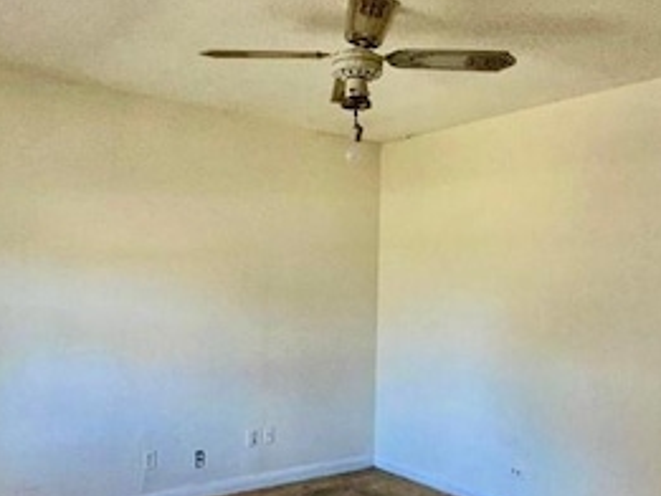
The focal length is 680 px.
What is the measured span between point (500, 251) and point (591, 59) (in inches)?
54.4

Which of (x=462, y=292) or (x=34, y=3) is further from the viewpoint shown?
(x=462, y=292)

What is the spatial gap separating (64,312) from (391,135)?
8.27 feet

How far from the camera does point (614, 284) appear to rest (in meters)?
3.67

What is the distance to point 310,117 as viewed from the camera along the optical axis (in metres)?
4.43

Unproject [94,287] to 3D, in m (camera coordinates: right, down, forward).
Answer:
(-1.35, 0.23, 3.81)

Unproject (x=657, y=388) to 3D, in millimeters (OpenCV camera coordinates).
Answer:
(1638, 715, 3461)

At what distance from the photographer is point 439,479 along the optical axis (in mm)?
4581

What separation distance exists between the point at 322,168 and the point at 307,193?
228mm

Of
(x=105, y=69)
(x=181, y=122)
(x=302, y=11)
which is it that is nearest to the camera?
(x=302, y=11)

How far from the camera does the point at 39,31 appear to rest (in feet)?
9.78

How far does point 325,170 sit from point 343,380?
152 centimetres

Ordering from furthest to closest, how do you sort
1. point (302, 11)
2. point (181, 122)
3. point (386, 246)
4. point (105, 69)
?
point (386, 246) > point (181, 122) > point (105, 69) > point (302, 11)

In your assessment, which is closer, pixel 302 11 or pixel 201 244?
pixel 302 11

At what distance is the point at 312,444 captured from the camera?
4.74 metres

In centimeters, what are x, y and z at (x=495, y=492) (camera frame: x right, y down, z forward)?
(101, 153, 421)

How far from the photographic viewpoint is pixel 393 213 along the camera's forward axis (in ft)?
16.5

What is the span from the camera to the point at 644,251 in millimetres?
3558

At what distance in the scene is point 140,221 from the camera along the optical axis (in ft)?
13.1

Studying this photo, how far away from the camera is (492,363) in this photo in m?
4.27

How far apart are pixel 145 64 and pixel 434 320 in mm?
2523

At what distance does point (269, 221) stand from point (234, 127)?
2.16 feet

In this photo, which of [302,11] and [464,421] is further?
[464,421]
